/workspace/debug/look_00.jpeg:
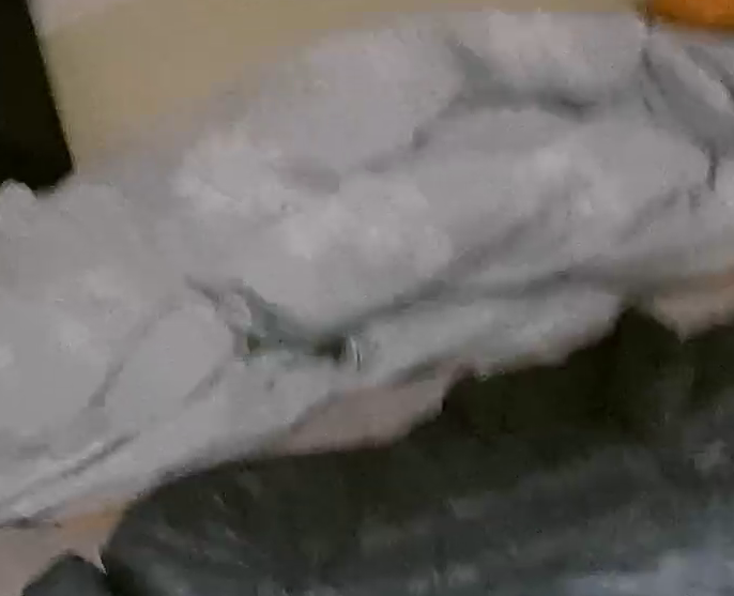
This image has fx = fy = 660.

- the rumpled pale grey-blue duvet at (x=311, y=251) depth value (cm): 52.3
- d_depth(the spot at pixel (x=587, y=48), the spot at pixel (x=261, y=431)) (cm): 22.8
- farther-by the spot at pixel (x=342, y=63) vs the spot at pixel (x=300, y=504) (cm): 33.2
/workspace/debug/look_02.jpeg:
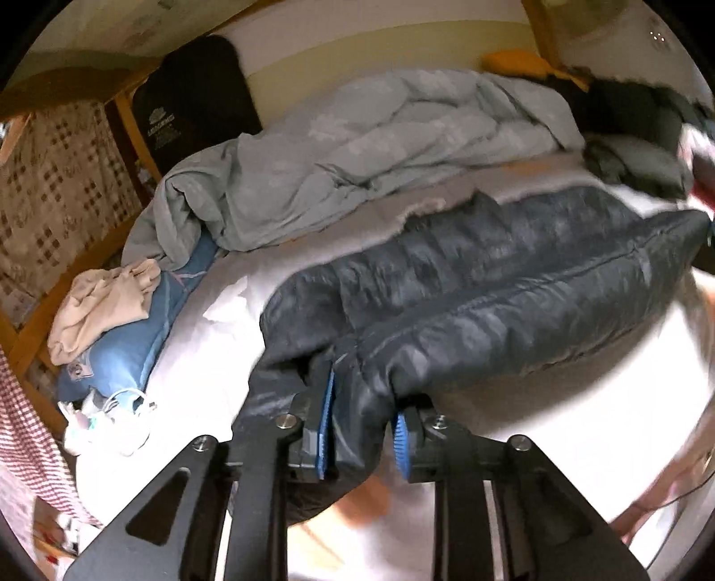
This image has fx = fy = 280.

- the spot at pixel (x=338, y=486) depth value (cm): 8.2
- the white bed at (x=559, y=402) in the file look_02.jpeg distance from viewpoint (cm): 16.4
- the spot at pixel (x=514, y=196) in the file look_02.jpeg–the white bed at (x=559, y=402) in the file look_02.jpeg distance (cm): 43.6
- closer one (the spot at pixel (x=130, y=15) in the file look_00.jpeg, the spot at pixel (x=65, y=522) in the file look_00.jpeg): spot at pixel (x=65, y=522) in the file look_00.jpeg
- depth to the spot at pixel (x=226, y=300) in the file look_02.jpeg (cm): 48.1
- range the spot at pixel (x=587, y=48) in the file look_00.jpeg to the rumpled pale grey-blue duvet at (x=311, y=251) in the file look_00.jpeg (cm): 41.9
